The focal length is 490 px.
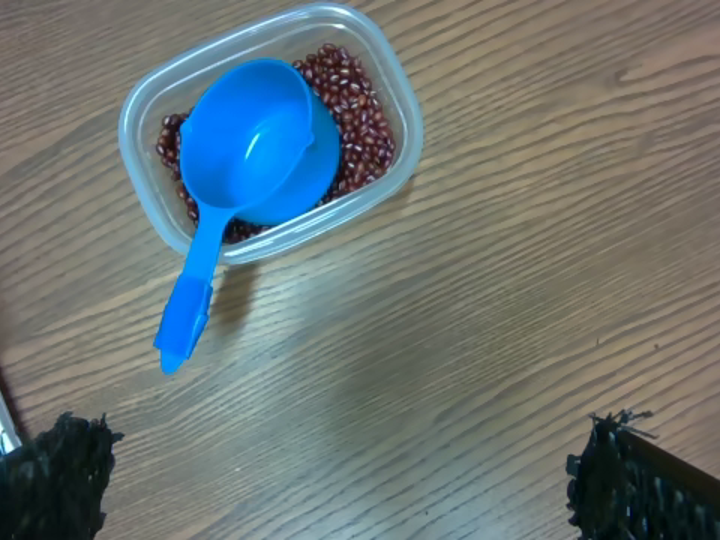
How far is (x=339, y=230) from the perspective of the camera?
0.338 meters

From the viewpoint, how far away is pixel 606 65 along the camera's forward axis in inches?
13.94

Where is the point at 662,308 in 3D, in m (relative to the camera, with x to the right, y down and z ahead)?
(0.217, 0.028, 0.352)

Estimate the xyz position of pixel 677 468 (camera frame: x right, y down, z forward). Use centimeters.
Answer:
(4.7, 3.0, 7.3)

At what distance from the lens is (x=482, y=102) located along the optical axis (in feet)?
1.139

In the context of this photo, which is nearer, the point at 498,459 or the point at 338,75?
the point at 338,75

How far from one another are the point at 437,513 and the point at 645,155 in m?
0.296

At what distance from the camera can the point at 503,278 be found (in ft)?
1.132

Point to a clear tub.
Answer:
(309, 227)

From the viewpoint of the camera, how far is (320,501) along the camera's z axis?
1.093 ft

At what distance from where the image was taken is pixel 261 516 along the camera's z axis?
1.084ft

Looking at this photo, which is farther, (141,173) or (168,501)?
(168,501)

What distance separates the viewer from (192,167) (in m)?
0.273

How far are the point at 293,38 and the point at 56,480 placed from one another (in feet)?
0.856

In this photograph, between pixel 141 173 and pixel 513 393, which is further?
pixel 513 393

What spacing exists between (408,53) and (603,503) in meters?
0.322

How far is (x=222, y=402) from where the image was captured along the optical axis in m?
0.330

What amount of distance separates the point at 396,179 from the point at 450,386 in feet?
0.514
